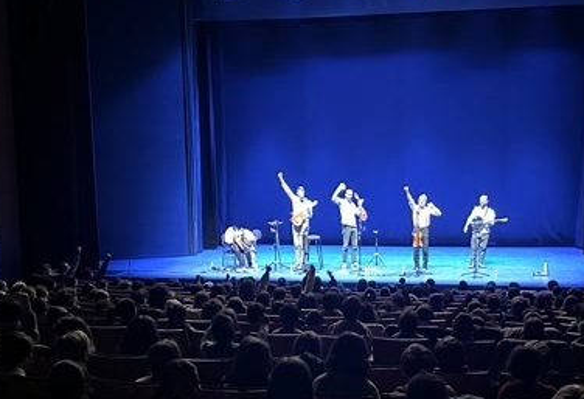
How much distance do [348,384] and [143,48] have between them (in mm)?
13901

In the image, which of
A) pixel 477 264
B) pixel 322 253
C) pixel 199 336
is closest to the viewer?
pixel 199 336

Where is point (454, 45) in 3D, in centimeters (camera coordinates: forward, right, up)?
(1909, 405, 383)

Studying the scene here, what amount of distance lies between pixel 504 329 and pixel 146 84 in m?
12.0

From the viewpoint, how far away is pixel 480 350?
20.4 ft

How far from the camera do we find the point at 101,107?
17.0 metres

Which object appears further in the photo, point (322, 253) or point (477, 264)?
point (322, 253)

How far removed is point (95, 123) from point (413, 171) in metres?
7.99

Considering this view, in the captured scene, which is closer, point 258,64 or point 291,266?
point 291,266

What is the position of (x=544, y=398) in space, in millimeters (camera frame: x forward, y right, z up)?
(4475, 1503, -1184)

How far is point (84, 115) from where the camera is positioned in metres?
16.0

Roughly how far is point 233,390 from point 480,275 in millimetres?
11127

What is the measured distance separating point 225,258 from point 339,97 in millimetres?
5583

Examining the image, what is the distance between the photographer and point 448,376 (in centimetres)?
508

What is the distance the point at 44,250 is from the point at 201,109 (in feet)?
17.8

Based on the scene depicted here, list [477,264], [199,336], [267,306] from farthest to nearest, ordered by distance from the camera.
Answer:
[477,264]
[267,306]
[199,336]

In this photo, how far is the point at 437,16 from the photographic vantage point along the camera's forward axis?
1888 cm

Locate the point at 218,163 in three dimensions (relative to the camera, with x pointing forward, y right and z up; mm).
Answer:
(19875, -1909, 921)

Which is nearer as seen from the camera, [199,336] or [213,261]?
[199,336]

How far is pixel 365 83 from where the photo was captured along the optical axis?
64.5ft

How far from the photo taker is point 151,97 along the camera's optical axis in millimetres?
17356

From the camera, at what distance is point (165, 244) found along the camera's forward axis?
1750cm

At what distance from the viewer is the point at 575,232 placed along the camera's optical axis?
18798 millimetres
